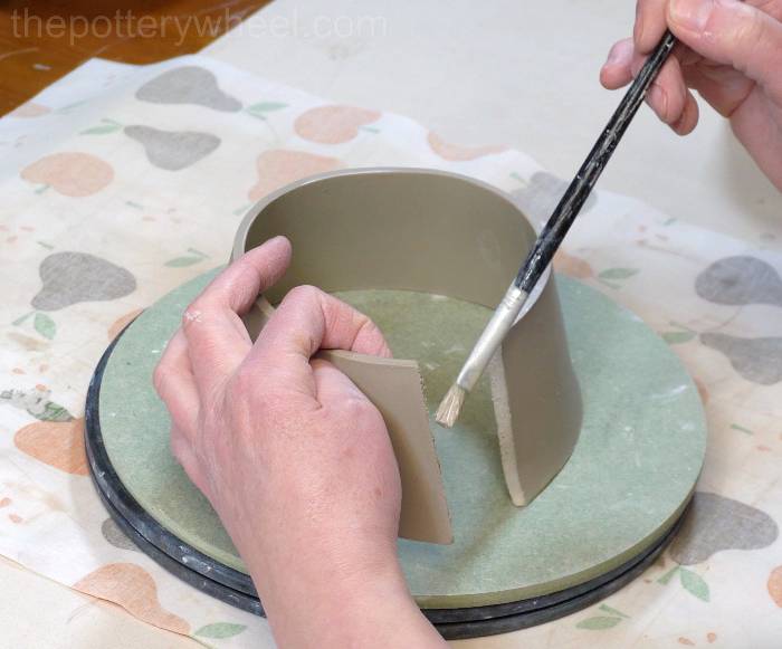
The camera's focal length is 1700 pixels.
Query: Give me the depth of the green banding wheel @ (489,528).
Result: Approximately 687 mm.
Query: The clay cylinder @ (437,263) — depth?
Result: Approximately 820 mm.
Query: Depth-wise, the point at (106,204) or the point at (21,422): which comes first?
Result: The point at (21,422).
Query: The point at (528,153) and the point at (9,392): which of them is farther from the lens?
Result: The point at (528,153).
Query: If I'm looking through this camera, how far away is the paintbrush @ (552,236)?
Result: Approximately 667 mm.
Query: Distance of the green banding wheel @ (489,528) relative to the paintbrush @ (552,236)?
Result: Approximately 121 mm.
